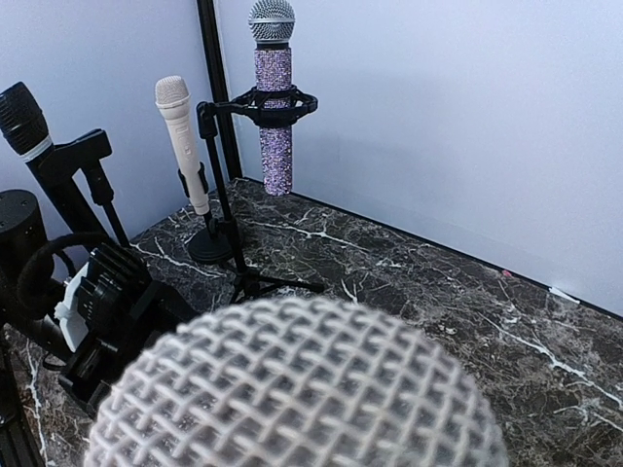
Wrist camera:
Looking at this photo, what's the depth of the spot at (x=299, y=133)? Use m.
0.714
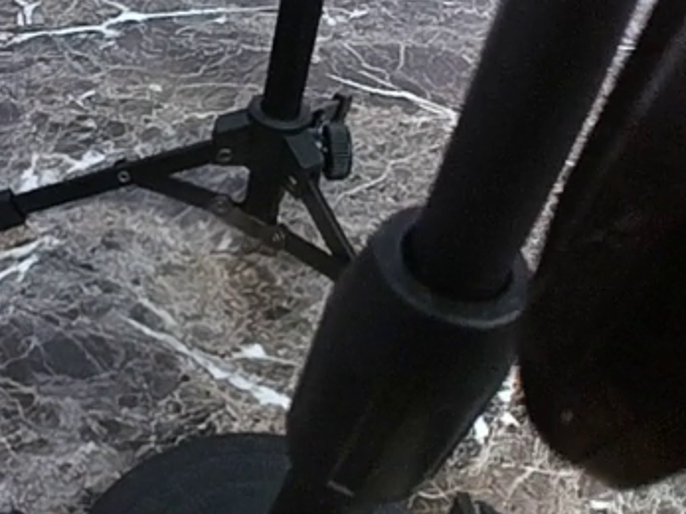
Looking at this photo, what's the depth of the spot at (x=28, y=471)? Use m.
0.188
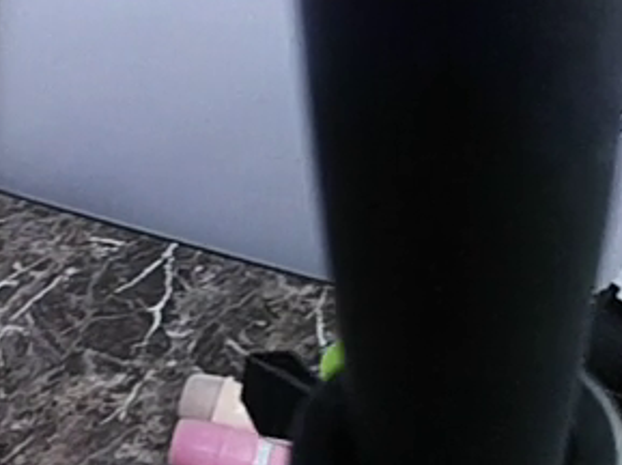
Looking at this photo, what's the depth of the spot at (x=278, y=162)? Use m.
0.834
